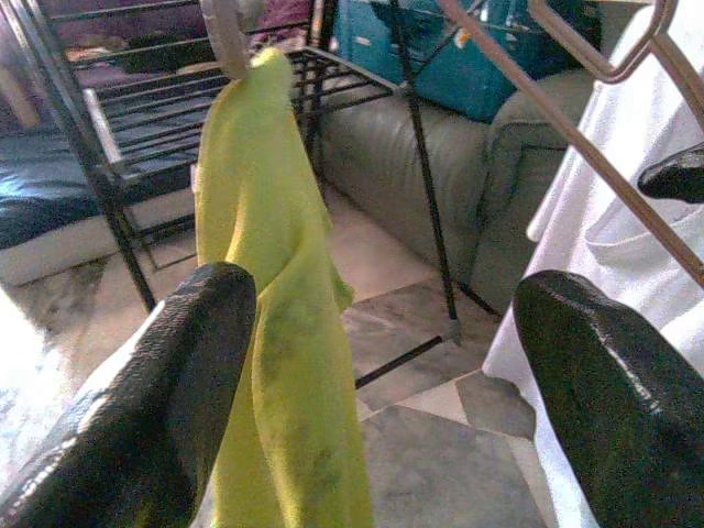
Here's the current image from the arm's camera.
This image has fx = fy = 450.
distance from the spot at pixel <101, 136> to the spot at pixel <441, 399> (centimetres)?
~76.0 centimeters
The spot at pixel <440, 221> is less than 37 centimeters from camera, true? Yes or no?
no
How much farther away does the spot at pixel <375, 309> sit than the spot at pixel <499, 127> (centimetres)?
~30.4 centimeters
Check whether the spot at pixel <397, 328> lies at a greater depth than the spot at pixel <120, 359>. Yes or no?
yes
